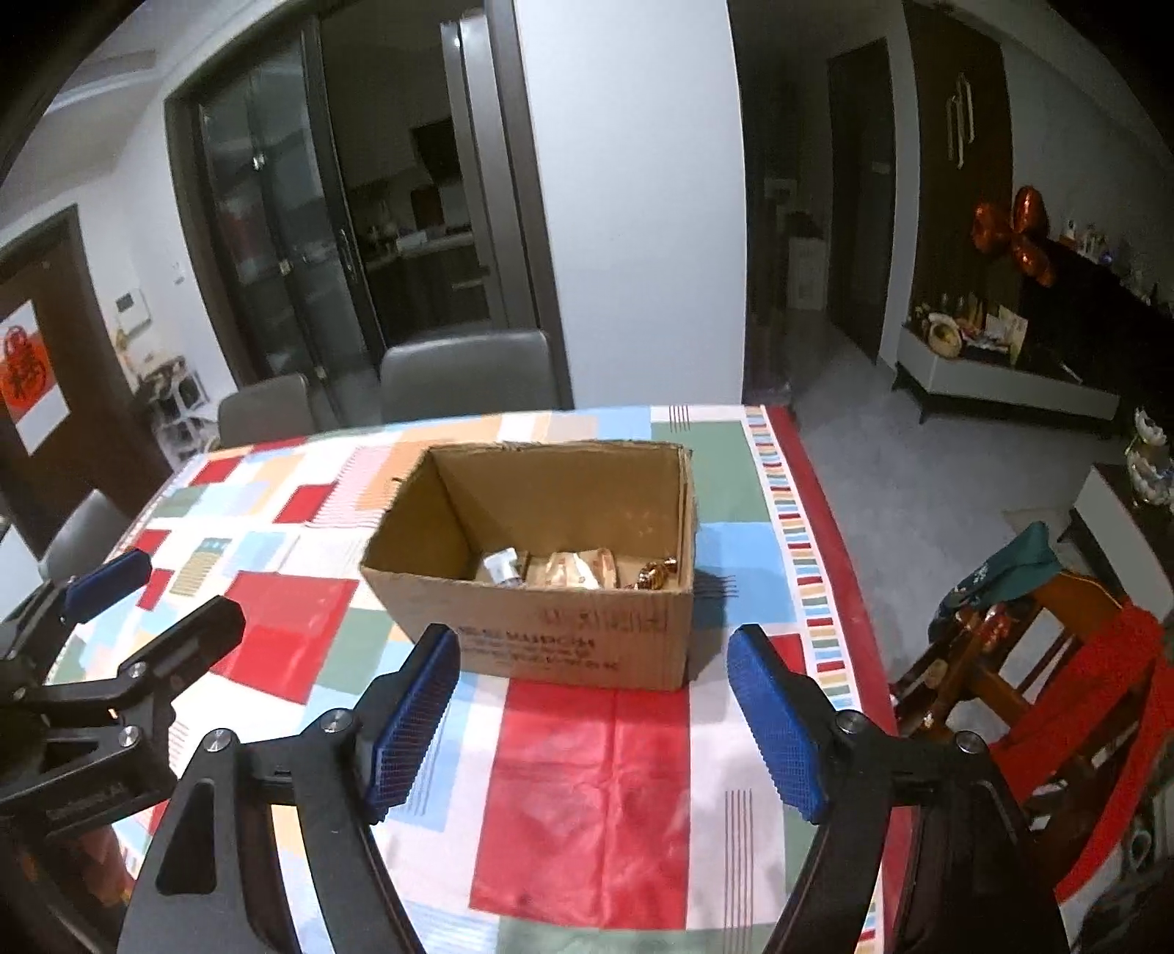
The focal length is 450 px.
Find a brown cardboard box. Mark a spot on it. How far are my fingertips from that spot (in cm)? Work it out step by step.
Where the fingertips would meet: pixel (597, 630), depth ~ 12.9 cm
Brown cardboard box: pixel (470, 501), depth ~ 43.0 cm
Ahead = object depth - fingertip depth = 43.0 - 12.9 = 30.1 cm
Right of the fingertips ~ -12.0 cm
Down from the fingertips ~ -4.0 cm
Distance = sqrt(ahead**2 + right**2 + down**2) = sqrt(30.1**2 + (-12.0)**2 + (-4.0)**2) = 32.6 cm
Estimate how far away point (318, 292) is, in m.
1.42
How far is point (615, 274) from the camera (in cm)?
125.1
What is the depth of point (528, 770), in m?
0.32
